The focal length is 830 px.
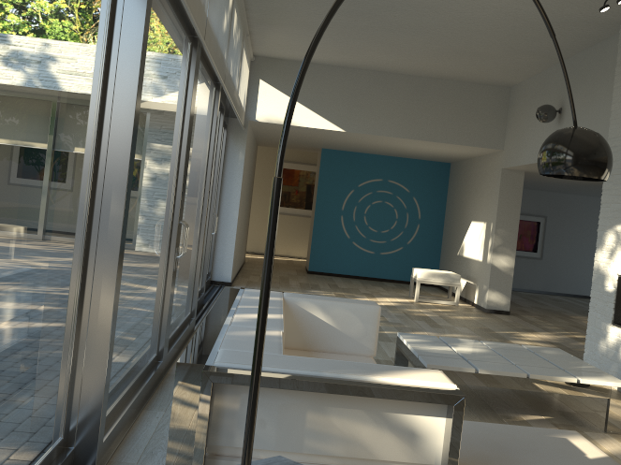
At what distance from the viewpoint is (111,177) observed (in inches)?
129

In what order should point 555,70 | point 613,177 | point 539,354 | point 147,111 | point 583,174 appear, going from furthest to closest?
1. point 555,70
2. point 613,177
3. point 539,354
4. point 147,111
5. point 583,174

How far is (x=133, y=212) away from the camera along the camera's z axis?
374 centimetres

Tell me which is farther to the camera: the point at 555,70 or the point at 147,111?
the point at 555,70

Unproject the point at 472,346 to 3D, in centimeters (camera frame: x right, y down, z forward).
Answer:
(113, 79, 577)

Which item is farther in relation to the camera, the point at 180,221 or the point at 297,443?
the point at 180,221

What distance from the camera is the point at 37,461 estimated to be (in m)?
2.93

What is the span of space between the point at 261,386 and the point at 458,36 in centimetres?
668

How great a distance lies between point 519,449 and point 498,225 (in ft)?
27.5

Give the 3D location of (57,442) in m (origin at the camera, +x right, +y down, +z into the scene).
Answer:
(-0.95, 0.79, 3.19)

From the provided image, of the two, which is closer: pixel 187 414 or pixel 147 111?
pixel 187 414

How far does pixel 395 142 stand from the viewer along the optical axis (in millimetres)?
11728

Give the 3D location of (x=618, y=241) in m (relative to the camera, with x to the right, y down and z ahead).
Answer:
(2.48, 0.08, 6.62)

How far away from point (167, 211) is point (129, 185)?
154cm

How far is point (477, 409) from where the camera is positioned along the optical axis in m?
5.21

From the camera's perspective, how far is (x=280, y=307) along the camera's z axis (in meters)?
3.99

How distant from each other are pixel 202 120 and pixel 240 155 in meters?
4.64

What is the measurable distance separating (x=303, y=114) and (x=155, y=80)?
7103 millimetres

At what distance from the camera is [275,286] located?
11591mm

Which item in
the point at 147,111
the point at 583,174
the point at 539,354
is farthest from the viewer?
the point at 539,354

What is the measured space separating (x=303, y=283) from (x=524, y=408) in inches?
291

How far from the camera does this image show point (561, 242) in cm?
1571

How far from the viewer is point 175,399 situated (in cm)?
249
